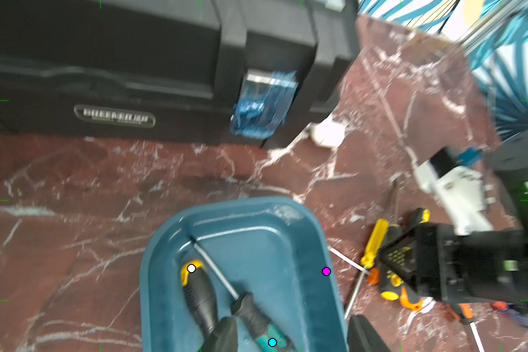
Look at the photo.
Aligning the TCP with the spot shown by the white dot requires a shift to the left.
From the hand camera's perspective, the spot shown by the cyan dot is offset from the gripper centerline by 14.3 centimeters down.
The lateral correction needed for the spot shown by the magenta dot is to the right.
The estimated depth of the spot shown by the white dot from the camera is 23.6 centimeters.
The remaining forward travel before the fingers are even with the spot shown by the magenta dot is 12.3 centimeters.
